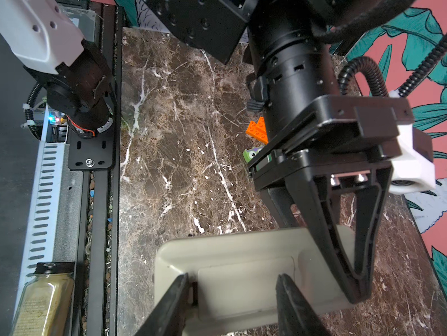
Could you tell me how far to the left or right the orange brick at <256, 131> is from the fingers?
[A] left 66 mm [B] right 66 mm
[B]

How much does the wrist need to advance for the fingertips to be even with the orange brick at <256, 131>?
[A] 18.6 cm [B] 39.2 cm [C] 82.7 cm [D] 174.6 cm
[B]

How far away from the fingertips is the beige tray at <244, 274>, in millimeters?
11 mm

